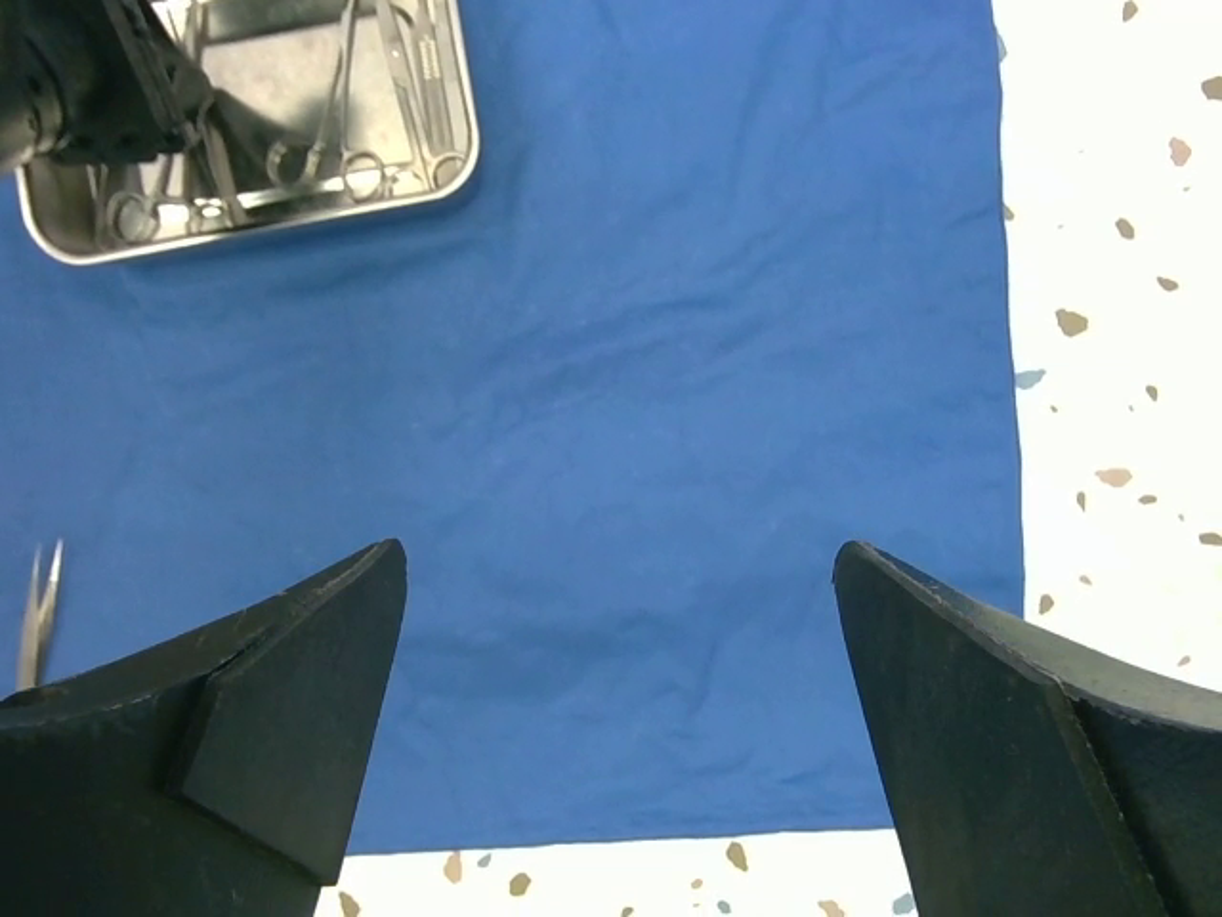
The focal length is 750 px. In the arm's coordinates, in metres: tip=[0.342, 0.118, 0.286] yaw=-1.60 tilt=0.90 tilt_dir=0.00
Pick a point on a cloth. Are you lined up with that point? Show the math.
Cloth: pixel (669, 383)
Where the gripper would land if lowered straight down: (645, 515)
Gap right in the image ≈ 0.013 m
Gap up in the image ≈ 0.072 m
Image right, in the arm's axes = (cos(yaw), sin(yaw)) = (cos(-1.60), sin(-1.60)) = (-0.029, -1.000)
Image up, in the arm's axes = (-sin(yaw), cos(yaw)) = (1.000, -0.029)
Move = gap right * image right + gap up * image up = 0.013 * (-0.029, -1.000) + 0.072 * (1.000, -0.029) = (0.072, -0.015) m
Target = tip + move = (0.342, 0.118) + (0.072, -0.015) = (0.414, 0.103) m
Length of the move = sqrt(0.072^2 + (-0.015)^2) = 0.074 m
Lined up (within 0.02 m)? 0.074 >= 0.02, so no
